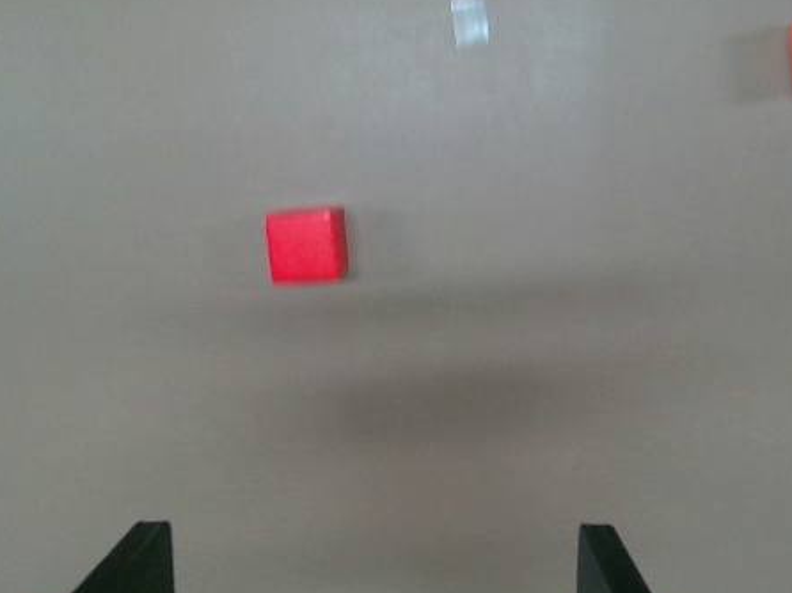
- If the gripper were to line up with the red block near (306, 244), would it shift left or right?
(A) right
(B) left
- B
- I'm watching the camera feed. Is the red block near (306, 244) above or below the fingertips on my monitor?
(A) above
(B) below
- A
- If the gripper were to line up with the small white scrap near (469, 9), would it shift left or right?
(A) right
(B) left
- A
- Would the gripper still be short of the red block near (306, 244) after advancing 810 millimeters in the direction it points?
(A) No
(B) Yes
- A
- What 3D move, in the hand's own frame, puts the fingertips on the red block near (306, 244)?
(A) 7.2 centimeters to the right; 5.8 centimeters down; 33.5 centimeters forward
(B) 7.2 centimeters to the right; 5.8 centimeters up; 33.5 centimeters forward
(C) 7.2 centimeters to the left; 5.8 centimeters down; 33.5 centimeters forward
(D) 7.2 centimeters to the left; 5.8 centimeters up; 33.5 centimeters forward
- D
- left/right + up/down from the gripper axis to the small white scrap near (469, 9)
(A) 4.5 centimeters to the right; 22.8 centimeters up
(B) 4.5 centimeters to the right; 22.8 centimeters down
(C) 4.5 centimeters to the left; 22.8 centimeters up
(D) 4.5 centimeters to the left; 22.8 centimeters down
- A
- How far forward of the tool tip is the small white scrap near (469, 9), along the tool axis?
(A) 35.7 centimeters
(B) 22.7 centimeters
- A
